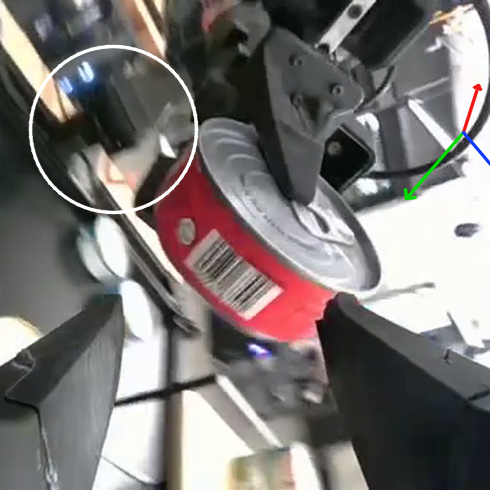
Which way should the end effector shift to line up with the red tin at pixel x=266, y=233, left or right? right
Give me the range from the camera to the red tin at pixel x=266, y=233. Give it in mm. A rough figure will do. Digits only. 135
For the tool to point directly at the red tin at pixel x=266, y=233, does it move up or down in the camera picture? up
